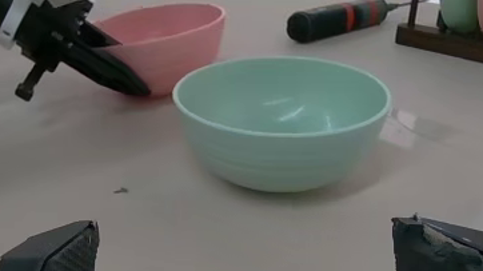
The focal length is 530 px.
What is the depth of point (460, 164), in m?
0.341
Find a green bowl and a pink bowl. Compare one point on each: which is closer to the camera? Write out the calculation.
Green bowl: pixel (315, 104), depth: about 37.4 cm
Pink bowl: pixel (170, 42), depth: about 41.6 cm
Comparison: 37.4 < 41.6
Closer: green bowl
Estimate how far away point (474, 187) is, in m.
0.318
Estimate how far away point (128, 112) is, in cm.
43.0
